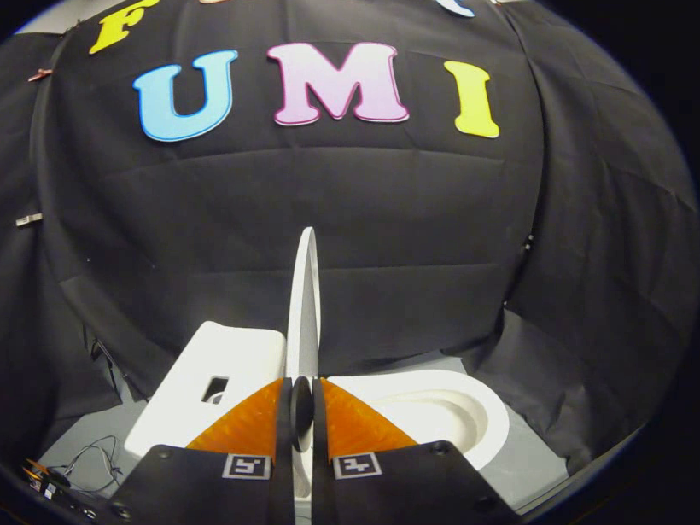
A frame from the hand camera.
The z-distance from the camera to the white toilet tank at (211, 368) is 0.43 m.
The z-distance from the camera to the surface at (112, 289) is 0.79 m.
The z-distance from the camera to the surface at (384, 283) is 0.95 m.
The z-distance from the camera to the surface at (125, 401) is 0.95 m.
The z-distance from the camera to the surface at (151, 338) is 0.93 m.
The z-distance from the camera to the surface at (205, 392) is 0.37 m.
